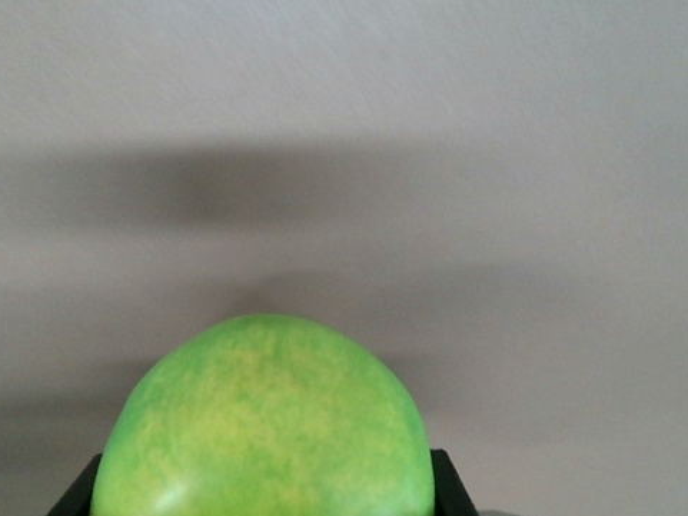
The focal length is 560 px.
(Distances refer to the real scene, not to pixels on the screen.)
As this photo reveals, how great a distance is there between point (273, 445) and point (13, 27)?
6.44 inches

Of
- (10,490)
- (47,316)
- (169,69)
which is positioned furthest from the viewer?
(10,490)

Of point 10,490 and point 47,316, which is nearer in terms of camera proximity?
point 47,316

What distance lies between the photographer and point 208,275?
0.21 metres

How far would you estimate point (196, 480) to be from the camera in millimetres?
104

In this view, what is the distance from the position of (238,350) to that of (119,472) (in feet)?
0.11

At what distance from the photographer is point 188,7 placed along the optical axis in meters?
0.18

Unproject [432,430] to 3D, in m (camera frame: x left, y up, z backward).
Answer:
(-0.038, -0.074, -0.239)

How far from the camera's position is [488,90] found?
0.20 m

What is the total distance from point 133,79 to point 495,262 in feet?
0.48

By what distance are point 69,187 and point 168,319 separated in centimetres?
6.1

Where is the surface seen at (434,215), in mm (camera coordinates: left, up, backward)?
(-33, 16, -208)

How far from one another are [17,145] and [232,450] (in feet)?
0.48

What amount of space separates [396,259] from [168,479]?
0.13 metres

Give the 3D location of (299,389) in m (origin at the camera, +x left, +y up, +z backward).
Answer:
(0.009, -0.027, -0.115)

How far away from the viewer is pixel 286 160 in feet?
0.65

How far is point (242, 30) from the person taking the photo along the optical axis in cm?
18.3

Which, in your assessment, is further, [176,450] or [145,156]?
[145,156]

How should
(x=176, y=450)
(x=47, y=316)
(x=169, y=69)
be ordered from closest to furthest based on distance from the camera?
(x=176, y=450)
(x=169, y=69)
(x=47, y=316)

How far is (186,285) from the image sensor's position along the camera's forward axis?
209 millimetres

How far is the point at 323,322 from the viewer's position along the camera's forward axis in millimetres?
219

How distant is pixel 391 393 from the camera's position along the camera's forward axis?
0.13 m

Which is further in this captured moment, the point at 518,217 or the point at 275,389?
the point at 518,217
